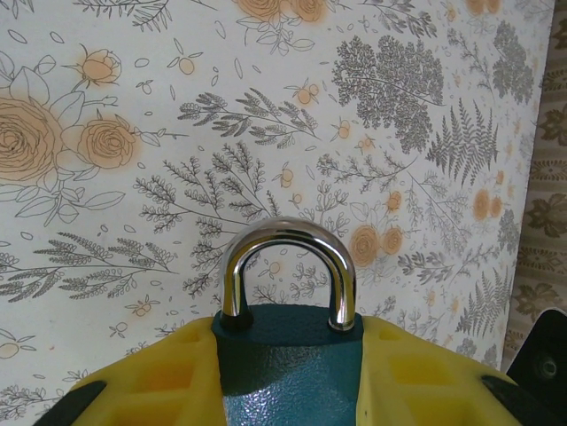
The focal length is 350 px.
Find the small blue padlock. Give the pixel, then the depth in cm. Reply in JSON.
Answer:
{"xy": [292, 373], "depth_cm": 7.7}

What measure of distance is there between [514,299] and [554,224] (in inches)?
5.33

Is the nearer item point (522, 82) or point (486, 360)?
point (522, 82)

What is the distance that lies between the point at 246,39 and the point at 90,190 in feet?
0.445

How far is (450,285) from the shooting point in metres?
0.412

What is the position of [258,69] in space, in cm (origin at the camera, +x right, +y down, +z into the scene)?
(-1.9, -9.7, 23.3)

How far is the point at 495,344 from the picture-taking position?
50.8cm

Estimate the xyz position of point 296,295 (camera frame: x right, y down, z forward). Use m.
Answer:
(0.008, 0.066, 0.275)

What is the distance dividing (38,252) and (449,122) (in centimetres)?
38.2

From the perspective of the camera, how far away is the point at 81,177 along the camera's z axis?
181 mm

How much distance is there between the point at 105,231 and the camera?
191 millimetres

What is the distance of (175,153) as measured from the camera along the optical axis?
0.682 feet

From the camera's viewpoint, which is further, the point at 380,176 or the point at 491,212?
the point at 491,212

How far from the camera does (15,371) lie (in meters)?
0.174

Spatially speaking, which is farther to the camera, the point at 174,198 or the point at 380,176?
the point at 380,176

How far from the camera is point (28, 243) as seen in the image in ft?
0.560

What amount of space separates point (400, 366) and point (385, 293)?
284mm

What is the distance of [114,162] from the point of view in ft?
0.621
